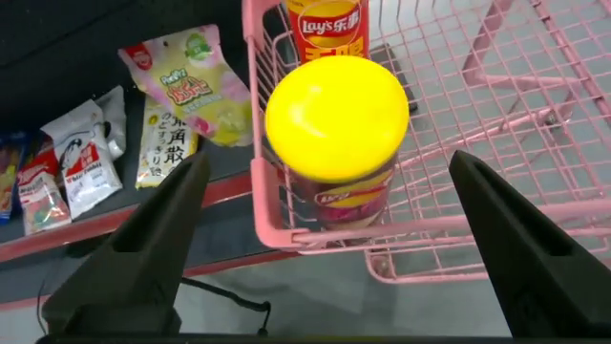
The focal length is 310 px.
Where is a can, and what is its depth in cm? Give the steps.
Pixel: (329, 22)
Edges: (293, 31), (368, 31)
Apparent span = 368 - 293 = 75 px
Physical span ≈ 6.4 cm
Distance from the camera = focal length · physical span / apparent span = 310 · 6.4 / 75 = 26.5 cm
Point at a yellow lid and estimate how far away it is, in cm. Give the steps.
Pixel: (338, 109)
Edges: (265, 118), (408, 118)
Apparent span = 408 - 265 = 143 px
Physical span ≈ 6.7 cm
Distance from the camera = focal length · physical span / apparent span = 310 · 6.7 / 143 = 14.5 cm
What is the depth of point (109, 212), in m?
0.622
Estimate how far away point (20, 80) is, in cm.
66.3
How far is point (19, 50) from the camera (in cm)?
59.9
